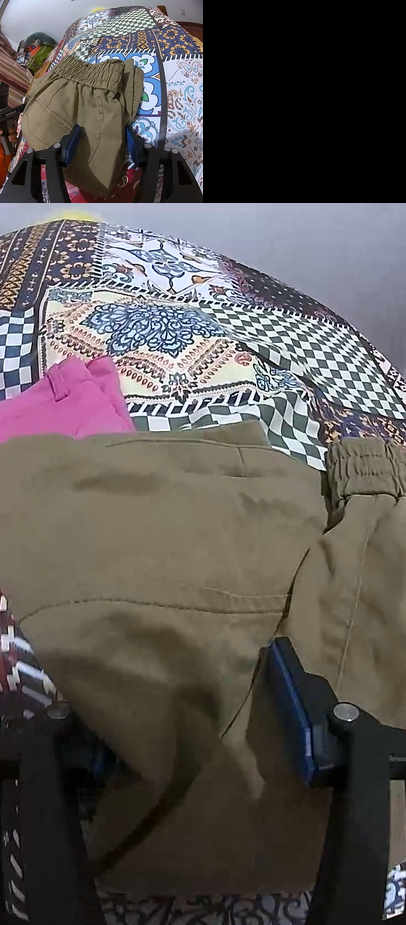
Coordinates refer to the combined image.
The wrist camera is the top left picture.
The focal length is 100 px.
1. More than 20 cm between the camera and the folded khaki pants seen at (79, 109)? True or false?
False.
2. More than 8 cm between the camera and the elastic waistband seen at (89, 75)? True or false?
True.
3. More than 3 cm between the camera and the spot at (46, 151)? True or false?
True.
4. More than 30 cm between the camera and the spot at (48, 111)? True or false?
False.
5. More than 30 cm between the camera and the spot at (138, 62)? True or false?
False.
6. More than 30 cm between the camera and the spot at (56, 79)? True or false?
False.
